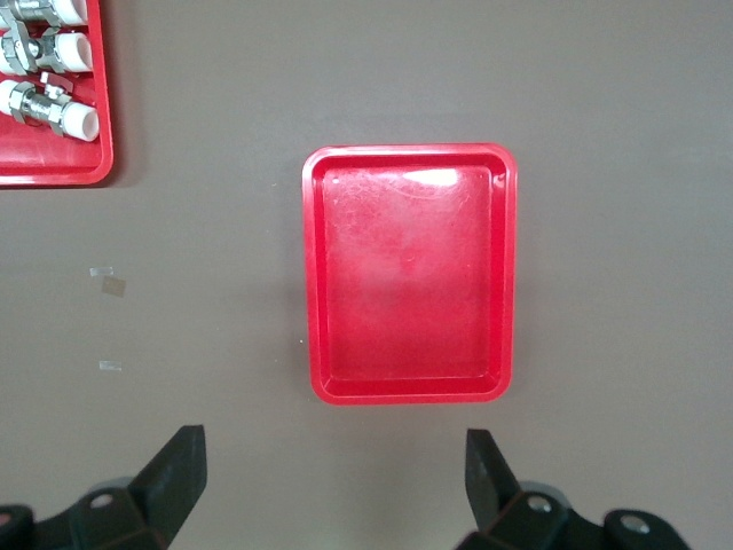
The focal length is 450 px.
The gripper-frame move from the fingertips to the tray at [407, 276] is 0.065 metres to the right, 0.010 metres up and 0.429 metres forward.
